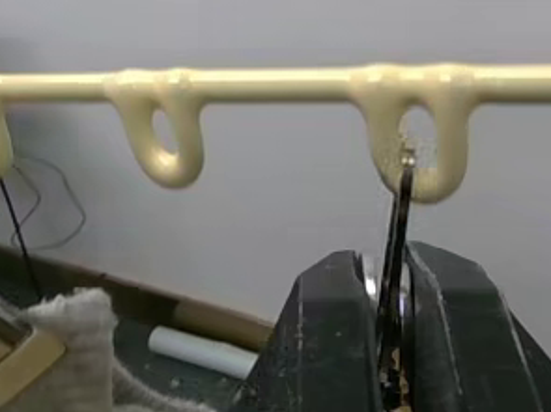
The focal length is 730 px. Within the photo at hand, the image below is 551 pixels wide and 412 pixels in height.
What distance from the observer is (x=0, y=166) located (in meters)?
0.131

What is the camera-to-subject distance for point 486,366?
2.77 inches

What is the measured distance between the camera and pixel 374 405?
0.067 meters

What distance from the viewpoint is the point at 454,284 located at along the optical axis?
0.277 ft

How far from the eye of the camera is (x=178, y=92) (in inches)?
4.23

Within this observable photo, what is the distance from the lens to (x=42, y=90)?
12.0 centimetres

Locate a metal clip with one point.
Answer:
[395, 209]

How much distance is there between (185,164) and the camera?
0.396 ft

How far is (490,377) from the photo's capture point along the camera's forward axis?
0.227 feet
